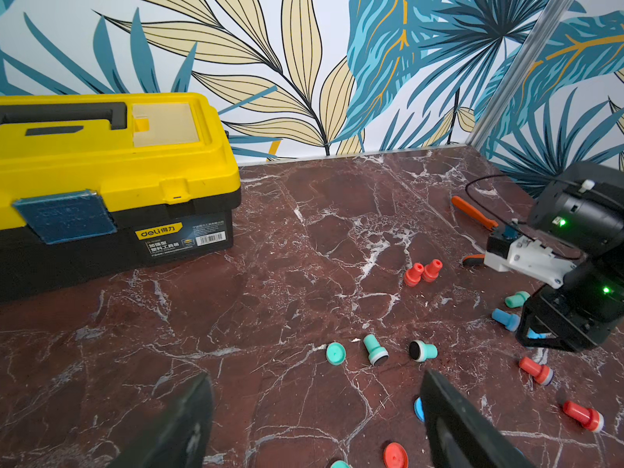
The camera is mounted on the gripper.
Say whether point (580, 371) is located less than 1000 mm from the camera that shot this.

yep

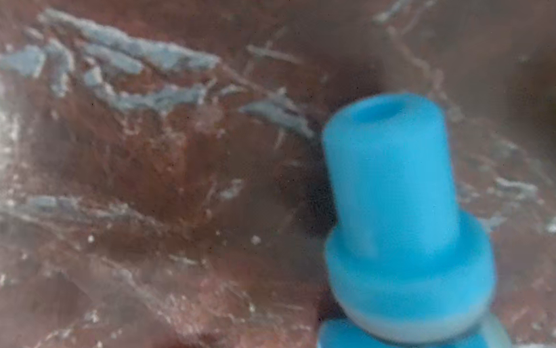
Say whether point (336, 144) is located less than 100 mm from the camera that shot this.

yep

